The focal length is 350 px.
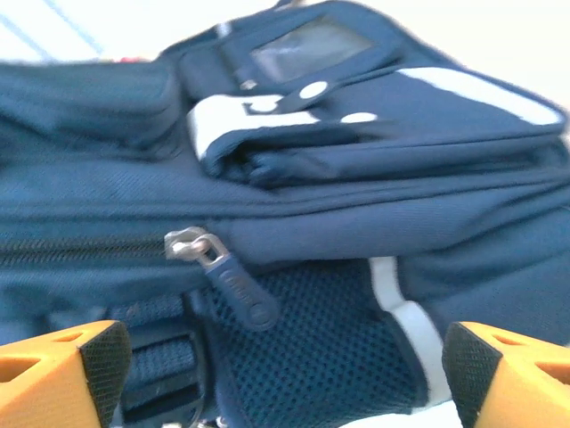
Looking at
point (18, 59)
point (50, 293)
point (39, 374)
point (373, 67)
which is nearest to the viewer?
point (39, 374)

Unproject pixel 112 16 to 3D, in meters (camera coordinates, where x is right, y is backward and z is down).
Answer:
(-0.315, -0.643, -0.361)

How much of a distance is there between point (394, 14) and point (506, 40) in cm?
11.5

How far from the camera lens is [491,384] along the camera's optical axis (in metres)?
0.07

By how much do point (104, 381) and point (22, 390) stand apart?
26 mm

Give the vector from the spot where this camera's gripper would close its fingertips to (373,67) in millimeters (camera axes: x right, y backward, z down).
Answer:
(65, -158, -138)

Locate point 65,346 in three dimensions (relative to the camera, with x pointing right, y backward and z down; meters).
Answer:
(-0.047, -0.075, 0.029)

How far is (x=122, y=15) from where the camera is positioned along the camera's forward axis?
0.65 meters

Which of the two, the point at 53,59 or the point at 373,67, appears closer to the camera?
the point at 373,67

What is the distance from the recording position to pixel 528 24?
296 millimetres

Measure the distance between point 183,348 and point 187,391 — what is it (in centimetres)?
1.4

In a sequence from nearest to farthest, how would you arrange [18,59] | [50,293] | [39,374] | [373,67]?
[39,374] < [50,293] < [373,67] < [18,59]

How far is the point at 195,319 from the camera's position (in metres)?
0.12

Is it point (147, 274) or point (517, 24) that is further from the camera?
point (517, 24)

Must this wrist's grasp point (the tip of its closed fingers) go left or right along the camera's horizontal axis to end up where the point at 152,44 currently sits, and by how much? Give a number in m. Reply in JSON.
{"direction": "left", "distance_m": 0.209}

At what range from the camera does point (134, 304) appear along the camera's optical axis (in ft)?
0.39

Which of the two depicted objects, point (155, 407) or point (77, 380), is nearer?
point (77, 380)

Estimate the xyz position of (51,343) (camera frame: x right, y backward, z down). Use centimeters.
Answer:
(-5.1, -7.7, 2.9)

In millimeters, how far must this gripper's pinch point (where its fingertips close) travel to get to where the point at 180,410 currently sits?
52

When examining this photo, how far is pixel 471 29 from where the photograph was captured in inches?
12.53

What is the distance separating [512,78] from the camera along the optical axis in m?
0.28

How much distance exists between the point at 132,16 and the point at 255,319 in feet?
2.41

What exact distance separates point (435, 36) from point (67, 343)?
1.234ft

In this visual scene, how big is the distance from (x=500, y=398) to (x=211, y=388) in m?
0.09

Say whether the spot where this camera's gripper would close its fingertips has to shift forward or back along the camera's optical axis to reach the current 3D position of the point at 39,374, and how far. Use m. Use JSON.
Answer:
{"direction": "back", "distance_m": 0.029}

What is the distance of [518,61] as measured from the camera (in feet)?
0.94

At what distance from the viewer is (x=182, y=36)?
53.1 centimetres
